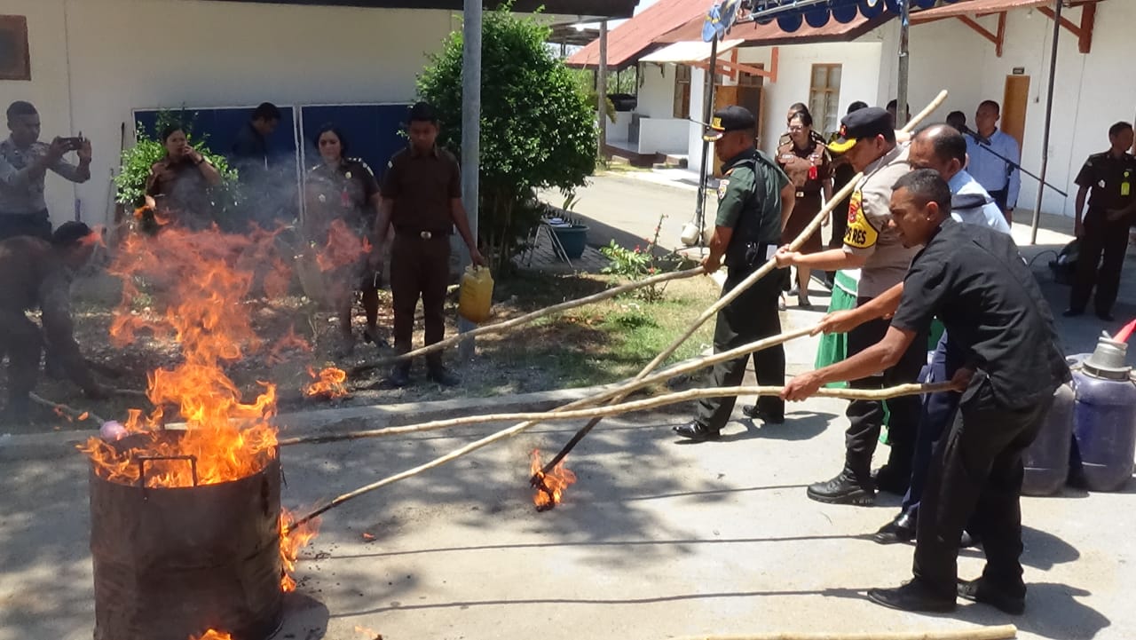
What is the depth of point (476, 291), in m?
6.797
